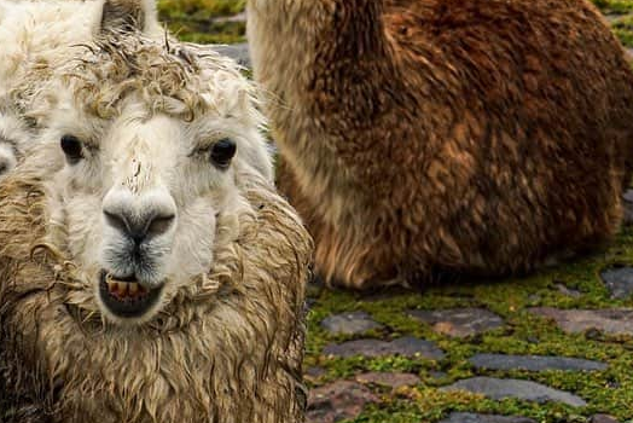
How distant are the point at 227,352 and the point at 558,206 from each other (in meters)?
3.72

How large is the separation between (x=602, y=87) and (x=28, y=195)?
13.4 ft

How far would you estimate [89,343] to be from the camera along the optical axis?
269 centimetres

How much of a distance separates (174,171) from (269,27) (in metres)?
3.53

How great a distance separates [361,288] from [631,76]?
1445mm

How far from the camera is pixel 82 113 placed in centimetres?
277

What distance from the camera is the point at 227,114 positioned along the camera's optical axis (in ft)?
9.20

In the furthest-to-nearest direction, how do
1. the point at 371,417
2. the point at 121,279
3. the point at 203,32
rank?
the point at 203,32 → the point at 371,417 → the point at 121,279

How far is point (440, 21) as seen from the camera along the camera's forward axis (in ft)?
21.6

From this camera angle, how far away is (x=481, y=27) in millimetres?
6504

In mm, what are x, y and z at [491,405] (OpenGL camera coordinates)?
(507, -564, -5073)

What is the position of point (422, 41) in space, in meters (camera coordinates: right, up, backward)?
(0.39, 0.62, -6.43)

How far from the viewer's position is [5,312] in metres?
2.80

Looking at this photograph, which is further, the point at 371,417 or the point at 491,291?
the point at 491,291

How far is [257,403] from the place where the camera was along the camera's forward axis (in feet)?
9.22

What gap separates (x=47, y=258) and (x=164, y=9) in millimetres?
7091

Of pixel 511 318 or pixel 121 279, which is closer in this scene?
pixel 121 279

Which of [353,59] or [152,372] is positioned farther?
[353,59]

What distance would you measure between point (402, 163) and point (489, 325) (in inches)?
26.9

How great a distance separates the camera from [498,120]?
20.7 ft

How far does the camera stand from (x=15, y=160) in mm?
3334

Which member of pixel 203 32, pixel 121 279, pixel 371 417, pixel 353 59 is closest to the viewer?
pixel 121 279

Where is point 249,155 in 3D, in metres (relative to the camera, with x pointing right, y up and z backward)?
(-0.11, 0.09, -2.88)
